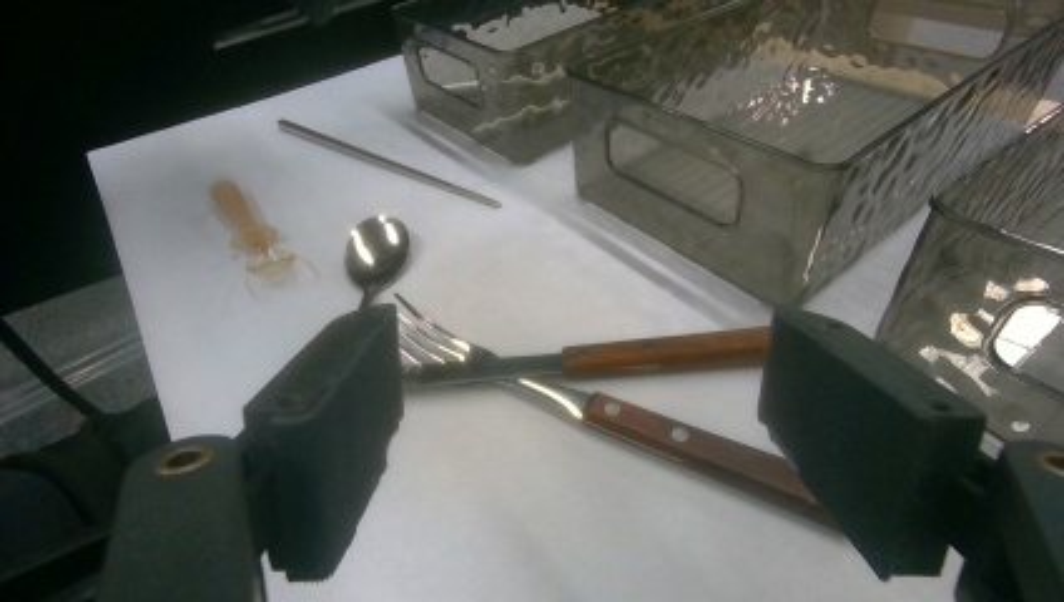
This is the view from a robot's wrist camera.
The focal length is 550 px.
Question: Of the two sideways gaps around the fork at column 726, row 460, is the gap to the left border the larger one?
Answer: Yes

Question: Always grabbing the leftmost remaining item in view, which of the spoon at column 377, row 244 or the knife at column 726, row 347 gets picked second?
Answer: The knife

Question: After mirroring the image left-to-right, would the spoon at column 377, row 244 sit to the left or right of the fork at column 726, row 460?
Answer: Right

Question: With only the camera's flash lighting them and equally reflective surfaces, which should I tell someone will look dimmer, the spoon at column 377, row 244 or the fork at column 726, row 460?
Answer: The spoon

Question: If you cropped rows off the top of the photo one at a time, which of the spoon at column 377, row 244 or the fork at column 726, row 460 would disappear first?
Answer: The spoon

